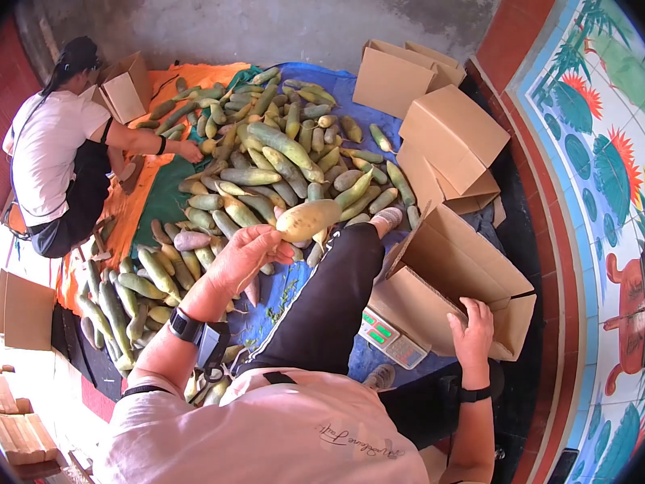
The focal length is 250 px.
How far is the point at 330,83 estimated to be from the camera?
49.22 inches

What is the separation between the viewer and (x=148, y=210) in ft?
2.859

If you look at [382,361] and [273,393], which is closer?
[273,393]

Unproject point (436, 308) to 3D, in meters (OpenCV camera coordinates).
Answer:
(0.221, 0.129, 0.436)

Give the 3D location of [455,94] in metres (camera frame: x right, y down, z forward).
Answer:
(0.544, -0.594, 0.771)

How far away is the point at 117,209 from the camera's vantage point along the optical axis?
859 millimetres

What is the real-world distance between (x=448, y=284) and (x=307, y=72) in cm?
143.5

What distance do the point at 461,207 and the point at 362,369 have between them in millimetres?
787

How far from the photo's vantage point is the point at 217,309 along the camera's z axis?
12.29 inches

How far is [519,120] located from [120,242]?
5.976 ft

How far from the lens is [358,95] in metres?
1.129

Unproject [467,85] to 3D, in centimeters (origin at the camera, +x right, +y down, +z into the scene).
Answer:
(90.1, -96.4, 111.5)

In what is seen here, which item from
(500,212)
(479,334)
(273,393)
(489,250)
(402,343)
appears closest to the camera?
(273,393)

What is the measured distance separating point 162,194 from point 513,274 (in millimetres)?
1276

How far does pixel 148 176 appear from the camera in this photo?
0.933 meters

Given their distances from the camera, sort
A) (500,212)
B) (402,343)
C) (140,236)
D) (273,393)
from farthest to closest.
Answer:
1. (500,212)
2. (140,236)
3. (402,343)
4. (273,393)

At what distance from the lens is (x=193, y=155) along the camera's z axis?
0.889 metres

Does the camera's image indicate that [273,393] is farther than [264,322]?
No

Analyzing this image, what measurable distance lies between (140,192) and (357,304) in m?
1.061

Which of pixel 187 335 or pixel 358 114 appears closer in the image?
pixel 187 335

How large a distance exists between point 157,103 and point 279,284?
1430 millimetres

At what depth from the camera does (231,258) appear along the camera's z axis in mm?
302

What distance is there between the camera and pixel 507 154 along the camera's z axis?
2.749 feet
